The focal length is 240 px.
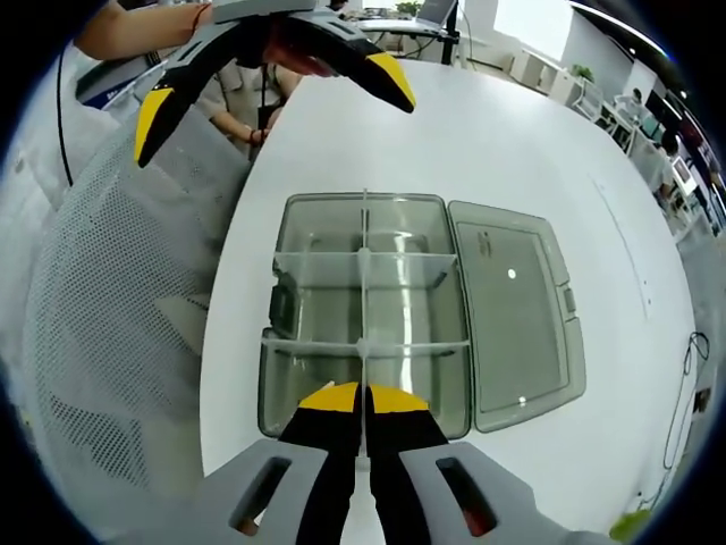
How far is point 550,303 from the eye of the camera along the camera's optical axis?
153mm

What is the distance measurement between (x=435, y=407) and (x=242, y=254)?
20.2 cm

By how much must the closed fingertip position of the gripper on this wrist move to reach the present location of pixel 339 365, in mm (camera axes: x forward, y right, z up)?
(35, -21, 1)

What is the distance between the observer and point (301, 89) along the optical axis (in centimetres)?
35.7

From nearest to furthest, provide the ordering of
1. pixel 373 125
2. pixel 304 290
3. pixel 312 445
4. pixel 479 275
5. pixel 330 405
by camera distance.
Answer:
pixel 312 445, pixel 330 405, pixel 479 275, pixel 304 290, pixel 373 125

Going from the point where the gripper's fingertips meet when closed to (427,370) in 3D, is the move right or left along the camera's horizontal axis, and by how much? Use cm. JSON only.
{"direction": "right", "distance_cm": 4.1}

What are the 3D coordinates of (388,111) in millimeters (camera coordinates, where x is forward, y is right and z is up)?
(300, 38, 253)

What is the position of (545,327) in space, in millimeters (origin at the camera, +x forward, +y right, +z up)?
(145, 141, -38)

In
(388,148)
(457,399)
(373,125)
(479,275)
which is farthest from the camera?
(373,125)

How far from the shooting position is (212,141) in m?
0.20

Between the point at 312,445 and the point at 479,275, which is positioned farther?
the point at 479,275

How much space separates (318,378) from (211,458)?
124 mm

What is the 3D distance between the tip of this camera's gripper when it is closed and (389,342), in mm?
47

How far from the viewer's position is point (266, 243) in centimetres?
20.4

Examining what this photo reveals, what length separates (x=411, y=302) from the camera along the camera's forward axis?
0.585ft

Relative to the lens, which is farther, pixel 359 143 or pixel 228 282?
pixel 359 143

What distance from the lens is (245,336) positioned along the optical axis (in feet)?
0.56

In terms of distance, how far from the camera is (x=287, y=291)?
0.508 feet

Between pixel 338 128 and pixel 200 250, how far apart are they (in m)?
0.23

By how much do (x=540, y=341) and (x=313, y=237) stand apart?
20.4cm

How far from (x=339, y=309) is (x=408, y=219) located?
0.285 feet

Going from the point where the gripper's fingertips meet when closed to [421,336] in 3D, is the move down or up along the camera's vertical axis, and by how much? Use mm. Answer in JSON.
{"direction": "up", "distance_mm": 20}

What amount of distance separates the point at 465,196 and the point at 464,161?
0.213 feet

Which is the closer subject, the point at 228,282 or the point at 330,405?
the point at 330,405

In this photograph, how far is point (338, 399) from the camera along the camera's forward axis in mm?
93

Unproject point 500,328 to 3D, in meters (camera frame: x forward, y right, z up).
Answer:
(0.144, 0.094, -0.035)

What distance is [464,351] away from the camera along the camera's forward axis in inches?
4.94
